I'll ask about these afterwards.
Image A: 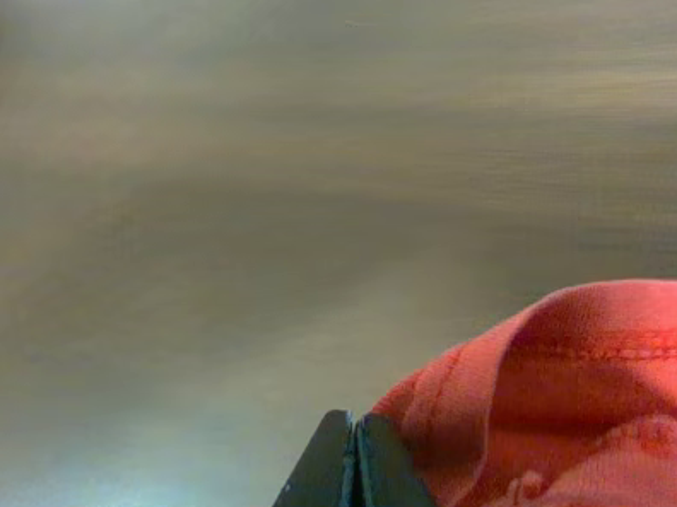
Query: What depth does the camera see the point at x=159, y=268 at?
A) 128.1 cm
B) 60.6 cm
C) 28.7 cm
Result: C) 28.7 cm
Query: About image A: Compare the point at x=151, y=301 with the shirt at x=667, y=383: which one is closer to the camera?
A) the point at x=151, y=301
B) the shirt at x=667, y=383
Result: B) the shirt at x=667, y=383
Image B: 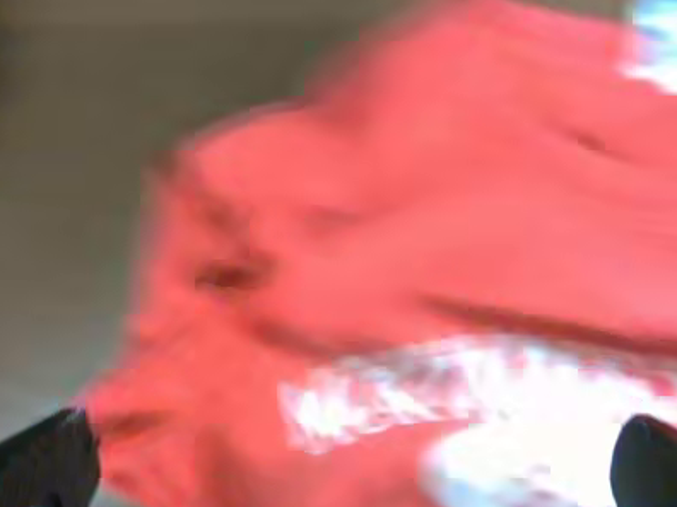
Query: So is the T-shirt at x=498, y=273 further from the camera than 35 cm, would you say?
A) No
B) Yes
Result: A) No
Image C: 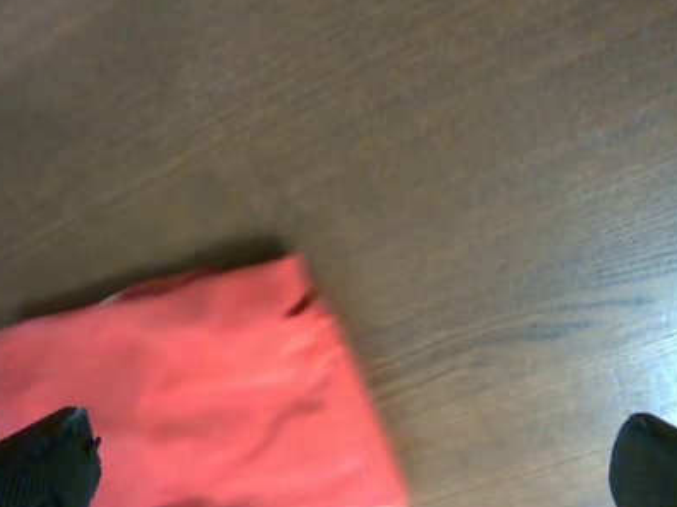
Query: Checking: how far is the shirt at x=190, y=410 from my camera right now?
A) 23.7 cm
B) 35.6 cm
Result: B) 35.6 cm
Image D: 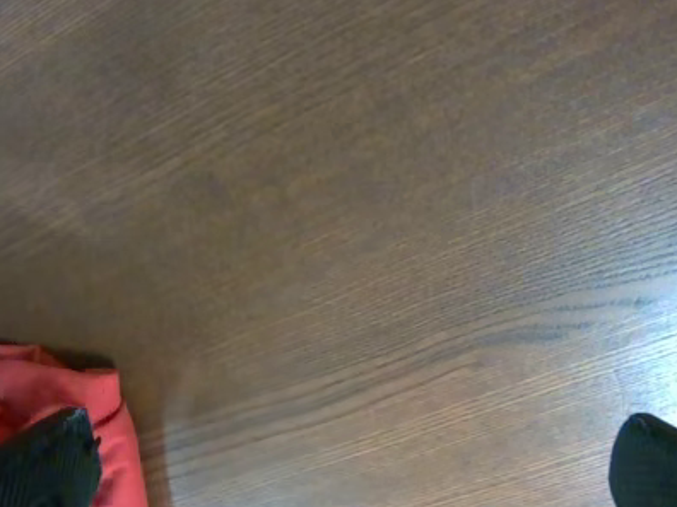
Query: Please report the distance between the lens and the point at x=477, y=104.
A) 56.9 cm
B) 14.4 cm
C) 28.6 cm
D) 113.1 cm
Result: C) 28.6 cm
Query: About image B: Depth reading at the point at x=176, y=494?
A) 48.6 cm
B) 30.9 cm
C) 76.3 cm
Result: B) 30.9 cm
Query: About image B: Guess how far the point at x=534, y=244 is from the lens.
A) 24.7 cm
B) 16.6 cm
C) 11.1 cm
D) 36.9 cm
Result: A) 24.7 cm
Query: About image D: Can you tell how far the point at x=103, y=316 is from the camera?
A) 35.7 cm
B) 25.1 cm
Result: A) 35.7 cm
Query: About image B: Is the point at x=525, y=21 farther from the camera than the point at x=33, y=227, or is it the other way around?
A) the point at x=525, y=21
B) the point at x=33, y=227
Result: B) the point at x=33, y=227
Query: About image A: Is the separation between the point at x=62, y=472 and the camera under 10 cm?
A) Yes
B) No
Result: B) No
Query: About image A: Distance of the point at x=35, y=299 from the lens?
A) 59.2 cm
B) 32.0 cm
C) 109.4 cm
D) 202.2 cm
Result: B) 32.0 cm
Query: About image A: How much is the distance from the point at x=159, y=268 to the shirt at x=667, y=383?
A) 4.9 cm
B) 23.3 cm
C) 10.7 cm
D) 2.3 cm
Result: B) 23.3 cm
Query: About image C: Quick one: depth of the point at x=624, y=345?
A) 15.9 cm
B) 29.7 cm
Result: B) 29.7 cm
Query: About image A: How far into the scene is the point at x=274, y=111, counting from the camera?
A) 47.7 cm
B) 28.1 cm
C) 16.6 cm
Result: B) 28.1 cm
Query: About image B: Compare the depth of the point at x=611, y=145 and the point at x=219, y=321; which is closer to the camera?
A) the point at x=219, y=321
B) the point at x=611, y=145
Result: B) the point at x=611, y=145
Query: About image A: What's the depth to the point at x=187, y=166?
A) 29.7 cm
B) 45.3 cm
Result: A) 29.7 cm
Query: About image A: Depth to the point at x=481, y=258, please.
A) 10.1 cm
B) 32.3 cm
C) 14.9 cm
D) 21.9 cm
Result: D) 21.9 cm
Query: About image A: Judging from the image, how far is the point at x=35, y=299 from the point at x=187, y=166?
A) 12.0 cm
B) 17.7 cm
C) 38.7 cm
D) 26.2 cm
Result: A) 12.0 cm
